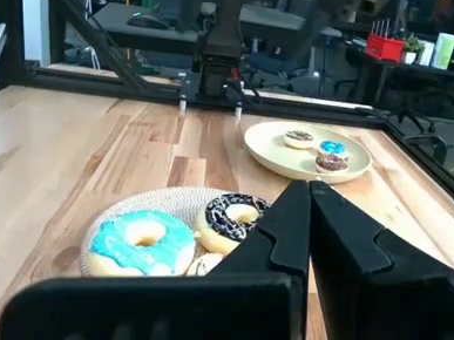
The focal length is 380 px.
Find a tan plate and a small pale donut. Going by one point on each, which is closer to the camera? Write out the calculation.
Tan plate: at (290, 164), depth: about 56.8 cm
Small pale donut: at (298, 140), depth: about 63.2 cm
Compare the depths: 56.8 < 63.2
Closer: tan plate
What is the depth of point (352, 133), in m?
0.773
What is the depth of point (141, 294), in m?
0.035
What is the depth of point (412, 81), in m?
3.490
